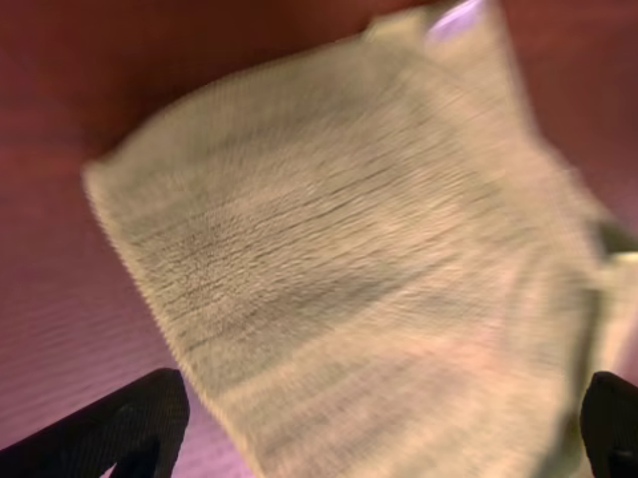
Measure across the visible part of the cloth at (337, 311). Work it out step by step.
Physical size ~ 24.1 cm
Endpoints: (205, 402), (558, 160)
Size in pixels = sqrt((558 - 205)**2 + (402 - 160)**2) = 428 px
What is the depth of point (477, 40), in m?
0.245
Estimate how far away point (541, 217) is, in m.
0.269
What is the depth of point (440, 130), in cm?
24.0
